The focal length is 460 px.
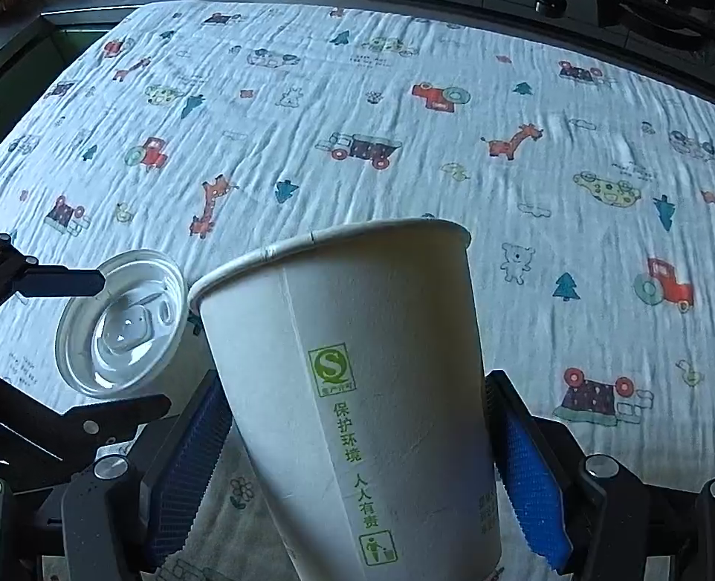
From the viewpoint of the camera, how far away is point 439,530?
0.086m

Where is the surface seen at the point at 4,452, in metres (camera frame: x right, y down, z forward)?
(-0.133, 0.064, 0.127)

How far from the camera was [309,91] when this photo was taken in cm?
34.1

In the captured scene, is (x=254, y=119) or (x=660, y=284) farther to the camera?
(x=254, y=119)

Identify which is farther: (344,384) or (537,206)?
(537,206)

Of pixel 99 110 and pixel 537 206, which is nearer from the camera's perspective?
pixel 537 206

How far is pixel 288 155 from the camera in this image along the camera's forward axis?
12.09 inches

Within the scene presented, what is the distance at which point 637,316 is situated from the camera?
0.228 m

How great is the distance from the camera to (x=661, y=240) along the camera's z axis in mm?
249

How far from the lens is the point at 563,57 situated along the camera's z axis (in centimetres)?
34.8

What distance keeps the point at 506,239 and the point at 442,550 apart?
20.6cm

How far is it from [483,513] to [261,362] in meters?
0.060

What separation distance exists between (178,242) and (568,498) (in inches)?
10.51

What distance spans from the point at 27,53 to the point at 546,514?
97.9 centimetres

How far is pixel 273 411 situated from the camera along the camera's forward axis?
8.9 cm

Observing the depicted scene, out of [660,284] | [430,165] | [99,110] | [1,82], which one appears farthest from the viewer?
[1,82]

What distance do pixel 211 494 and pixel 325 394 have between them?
0.523 ft

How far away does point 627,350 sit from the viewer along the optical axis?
0.721 feet

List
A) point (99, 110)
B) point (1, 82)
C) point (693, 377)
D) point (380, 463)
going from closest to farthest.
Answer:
point (380, 463) → point (693, 377) → point (99, 110) → point (1, 82)

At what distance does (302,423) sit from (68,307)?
0.223m

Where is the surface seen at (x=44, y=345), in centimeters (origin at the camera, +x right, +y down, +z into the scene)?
(-20.6, 4.0, 25.0)

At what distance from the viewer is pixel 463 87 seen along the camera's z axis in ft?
1.085

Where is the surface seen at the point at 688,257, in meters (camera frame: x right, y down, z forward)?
(0.217, -0.018, 0.242)
